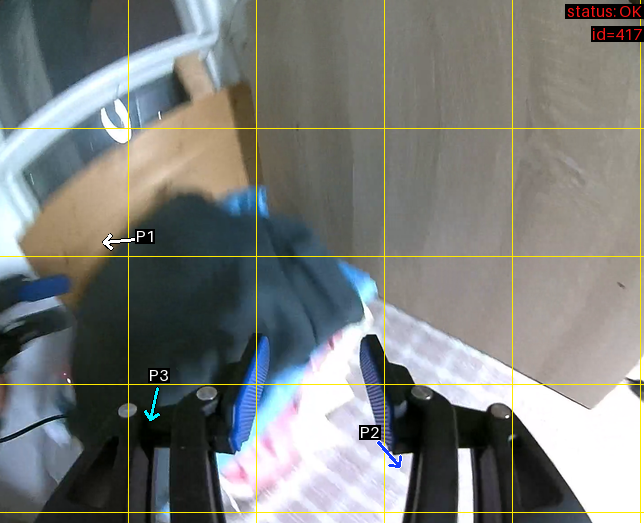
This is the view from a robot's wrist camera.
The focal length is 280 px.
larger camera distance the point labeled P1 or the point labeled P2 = The point labeled P1
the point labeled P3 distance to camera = 0.061m
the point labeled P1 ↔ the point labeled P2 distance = 0.441m
